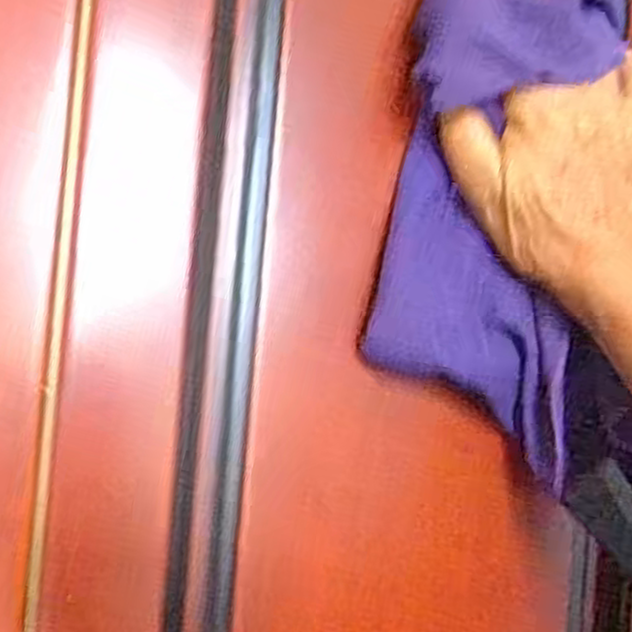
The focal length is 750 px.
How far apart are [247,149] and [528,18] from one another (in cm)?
14.1

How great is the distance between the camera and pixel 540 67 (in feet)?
1.196

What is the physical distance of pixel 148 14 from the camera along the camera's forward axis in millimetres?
351

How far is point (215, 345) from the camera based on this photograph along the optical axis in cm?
34.9

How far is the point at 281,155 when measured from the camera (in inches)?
14.57

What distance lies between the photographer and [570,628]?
0.397 metres

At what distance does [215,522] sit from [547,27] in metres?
0.276

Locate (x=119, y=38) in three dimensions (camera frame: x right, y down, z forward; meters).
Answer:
(-0.089, -0.123, 0.345)

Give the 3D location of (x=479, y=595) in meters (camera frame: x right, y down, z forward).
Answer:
(0.084, 0.146, 0.387)

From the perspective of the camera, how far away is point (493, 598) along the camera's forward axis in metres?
0.389

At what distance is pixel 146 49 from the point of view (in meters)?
0.349

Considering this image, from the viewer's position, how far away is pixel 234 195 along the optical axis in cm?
35.8

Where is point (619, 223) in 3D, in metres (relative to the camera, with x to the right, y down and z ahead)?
(0.137, -0.041, 0.359)

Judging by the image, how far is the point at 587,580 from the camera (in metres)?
0.399

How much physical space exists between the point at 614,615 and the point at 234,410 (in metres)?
0.231

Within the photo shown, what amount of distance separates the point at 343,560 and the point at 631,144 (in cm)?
24.5
